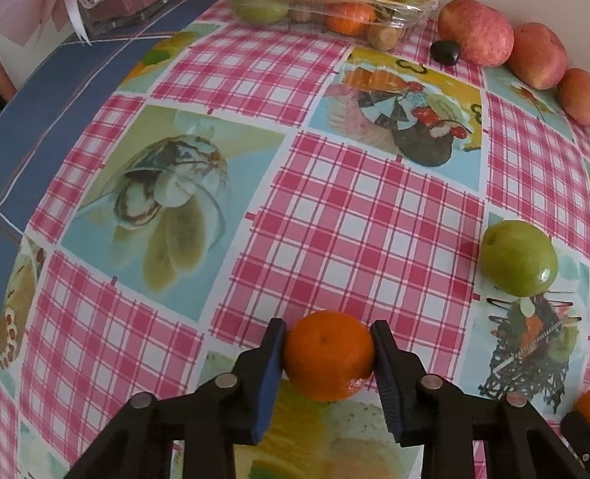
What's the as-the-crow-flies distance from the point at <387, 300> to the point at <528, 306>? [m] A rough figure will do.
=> Somewhere around 0.09 meters.
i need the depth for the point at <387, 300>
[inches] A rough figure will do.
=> The point at <387, 300> sits about 5 inches away.
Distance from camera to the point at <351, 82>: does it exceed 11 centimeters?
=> yes
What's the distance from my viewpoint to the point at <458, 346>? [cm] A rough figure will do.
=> Looks like 12 centimeters.
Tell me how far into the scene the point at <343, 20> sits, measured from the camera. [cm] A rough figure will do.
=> The depth is 19 centimeters.
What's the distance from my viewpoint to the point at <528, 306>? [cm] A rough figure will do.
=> Its depth is about 13 centimeters.
